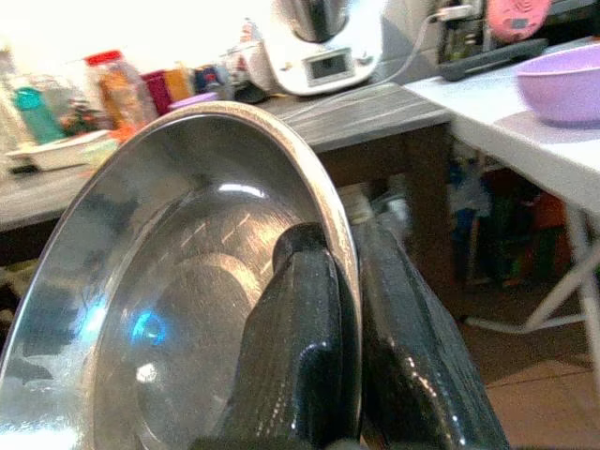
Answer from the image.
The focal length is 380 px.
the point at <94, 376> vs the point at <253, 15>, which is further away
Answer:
The point at <253, 15>.
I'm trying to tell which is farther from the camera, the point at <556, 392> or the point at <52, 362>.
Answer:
The point at <556, 392>.
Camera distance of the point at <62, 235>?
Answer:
168 mm.
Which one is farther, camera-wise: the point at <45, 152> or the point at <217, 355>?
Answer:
The point at <45, 152>.
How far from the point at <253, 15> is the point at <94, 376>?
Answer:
1157 mm.
